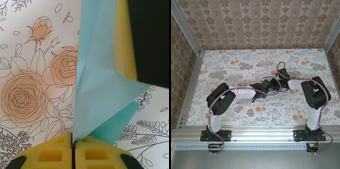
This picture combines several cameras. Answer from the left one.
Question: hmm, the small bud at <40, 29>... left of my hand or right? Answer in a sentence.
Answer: In this image, the small bud at <40, 29> sits on the gripper's left.

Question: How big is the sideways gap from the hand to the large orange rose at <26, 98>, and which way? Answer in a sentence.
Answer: The lateral move that lines the hand up with the large orange rose at <26, 98> is 3.6 centimeters left.

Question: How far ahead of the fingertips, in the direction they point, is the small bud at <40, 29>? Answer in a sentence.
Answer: For the fingertips to be even with the small bud at <40, 29>, the arm must advance 5.2 centimeters.

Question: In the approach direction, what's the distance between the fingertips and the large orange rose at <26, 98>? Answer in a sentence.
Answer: The fingertips would draw level with the large orange rose at <26, 98> after a forward move of 2.4 centimeters.

